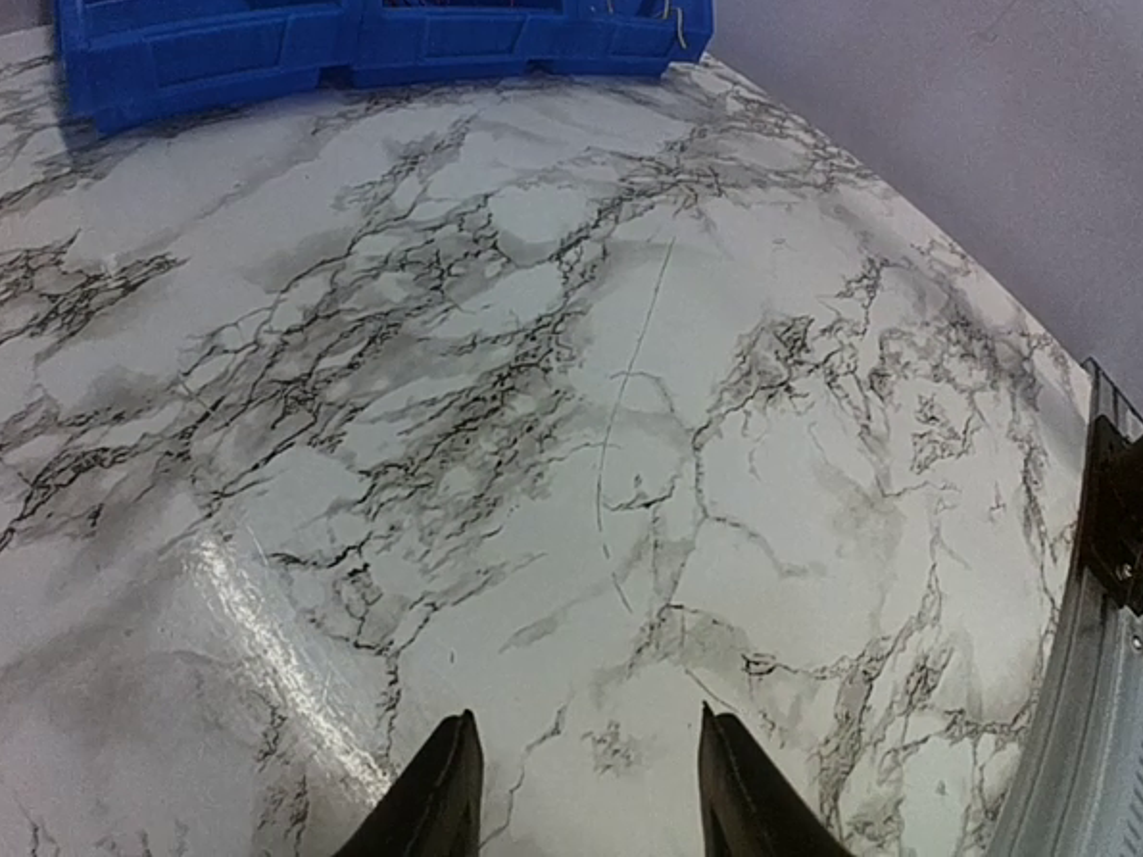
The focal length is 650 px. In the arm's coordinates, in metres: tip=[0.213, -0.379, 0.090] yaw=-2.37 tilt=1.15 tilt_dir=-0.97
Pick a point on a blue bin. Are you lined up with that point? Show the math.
Blue bin: at (146, 64)
Where the gripper would land if lowered straight down: (488, 789)
Offset right in the picture ≈ -0.200 m
Offset up in the picture ≈ 0.245 m
Picture right, in the arm's axes = (cos(yaw), sin(yaw)) = (cos(-2.37), sin(-2.37)) = (-0.717, -0.697)
Picture up, in the arm's axes = (-sin(yaw), cos(yaw)) = (0.697, -0.717)
Move = offset right · picture right + offset up · picture up = -0.200 · (-0.717, -0.697) + 0.245 · (0.697, -0.717) = (0.314, -0.036) m
Target = tip + move = (0.213, -0.379) + (0.314, -0.036) = (0.527, -0.415) m
Distance to move = √(0.314² + (-0.036)²) = 0.316 m
Lined up (within 0.02 m)? 0.316 ≥ 0.02, so no
